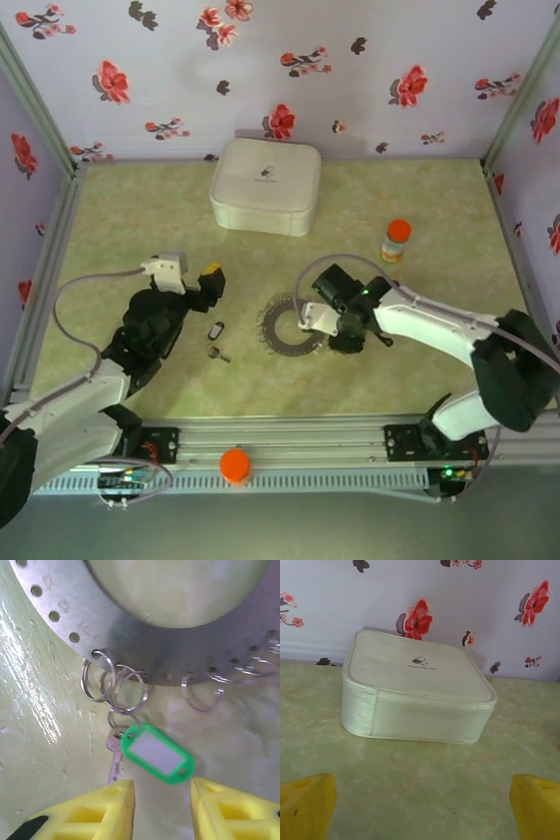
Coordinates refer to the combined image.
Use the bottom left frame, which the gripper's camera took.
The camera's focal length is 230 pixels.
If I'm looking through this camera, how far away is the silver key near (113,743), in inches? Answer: about 4.8 inches
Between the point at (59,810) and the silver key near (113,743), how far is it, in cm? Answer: about 5.5 centimetres
